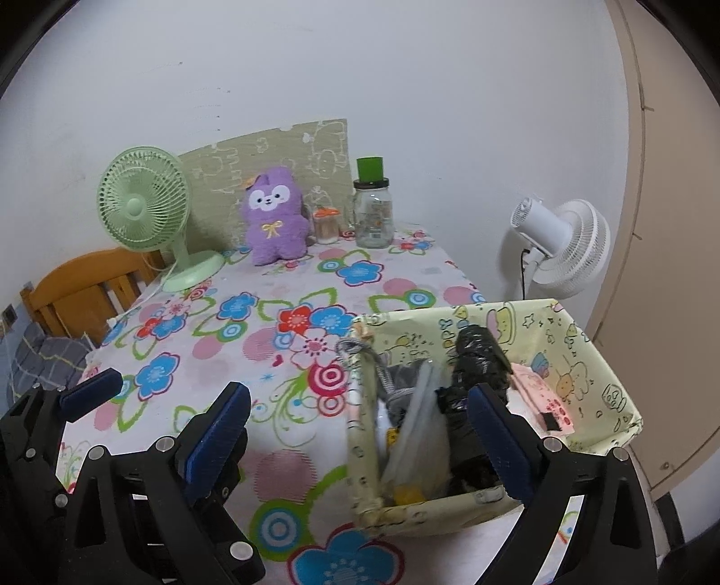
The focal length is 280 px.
Give the depth of pixel (x=164, y=346) relative to the camera. No need to be exact. 14 inches
Distance between pixel (x=227, y=146) and pixel (x=420, y=249) please
No need to be exact. 20 inches
Calculate the distance from pixel (x=164, y=346) to pixel (x=471, y=329). No need to be exact. 17 inches
Between pixel (x=547, y=382) and pixel (x=545, y=446), which is at greater depth? pixel (x=547, y=382)
For this image, determine the depth of pixel (x=227, y=146). No need to be exact. 20 inches
Say whether pixel (x=420, y=249) is located less than 40 inches from the camera that shot this. Reply YES or NO. YES
Range to pixel (x=471, y=329)? No need to be exact. 7 inches
